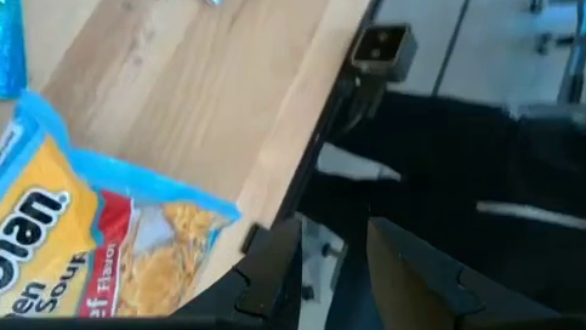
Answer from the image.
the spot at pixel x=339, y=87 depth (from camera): 13.7 in.
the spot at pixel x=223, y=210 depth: 8.6 in.
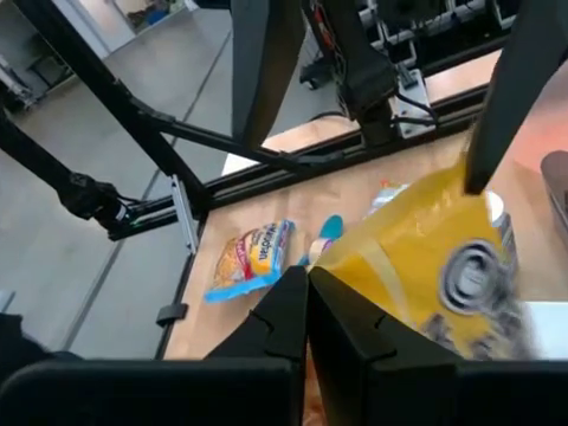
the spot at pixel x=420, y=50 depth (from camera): 80.6 in.
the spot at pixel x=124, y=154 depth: 139.3 in.
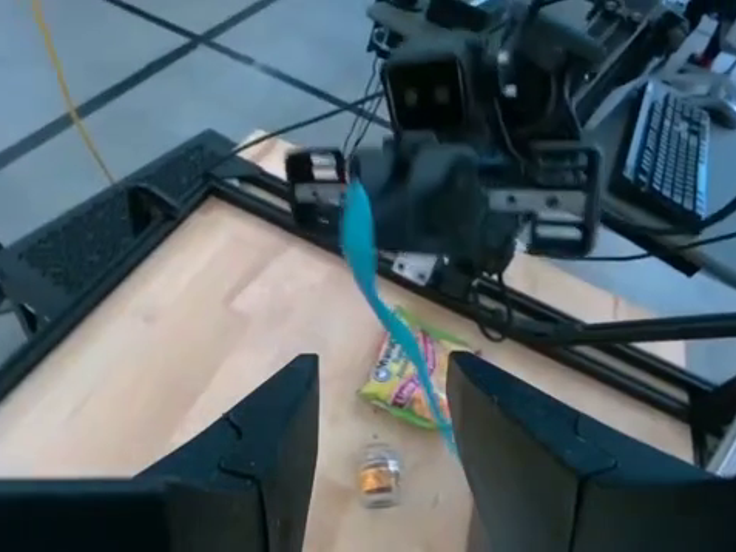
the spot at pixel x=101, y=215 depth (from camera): 38.4 in.
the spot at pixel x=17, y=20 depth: 90.7 in.
